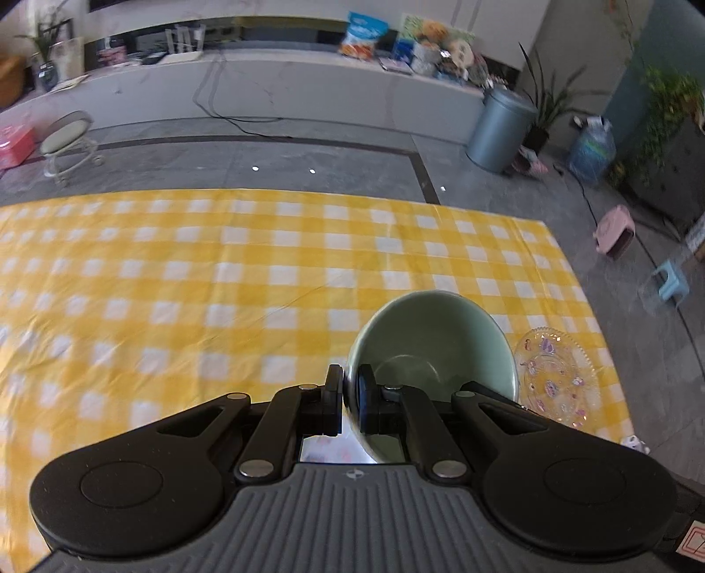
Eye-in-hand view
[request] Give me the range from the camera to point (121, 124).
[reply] Around 1237 millimeters
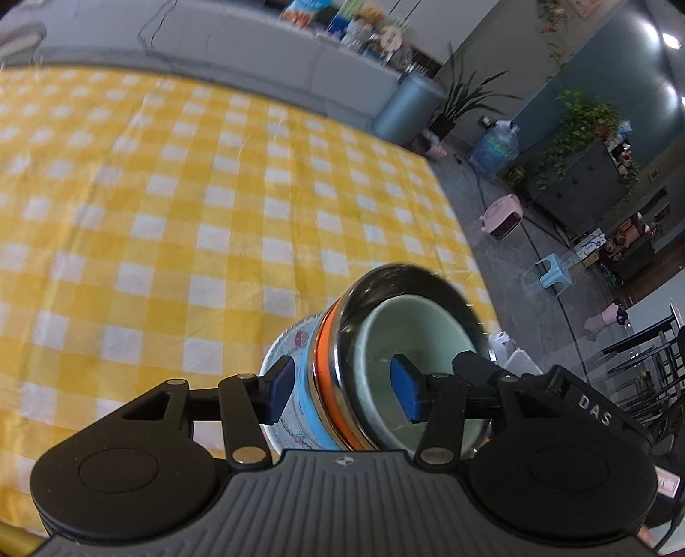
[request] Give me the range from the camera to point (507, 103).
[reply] Around 1855 millimeters
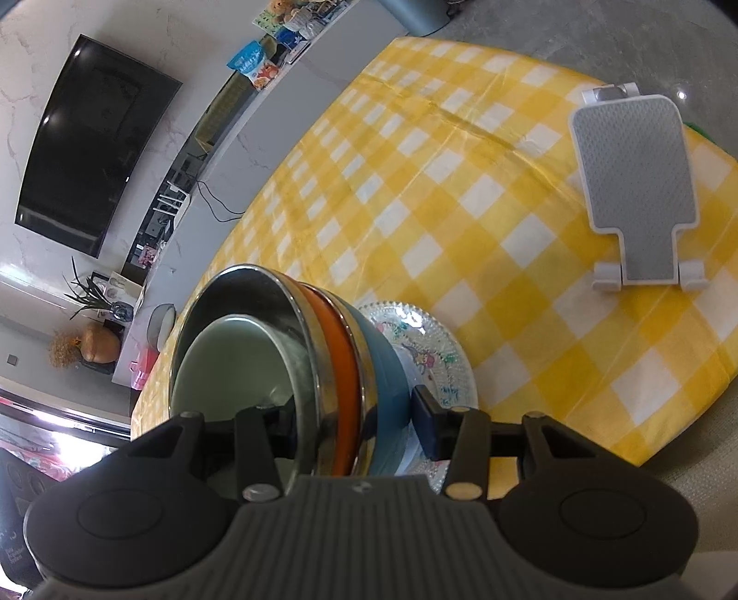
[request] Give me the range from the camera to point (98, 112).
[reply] Around 1162 millimeters
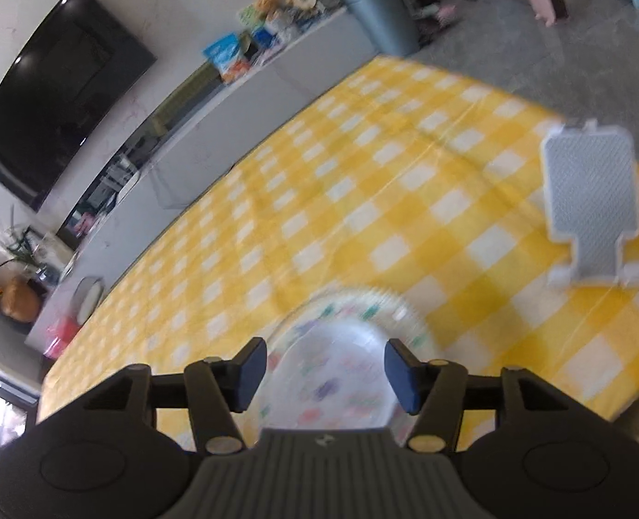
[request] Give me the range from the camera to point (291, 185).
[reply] Around 438 millimeters
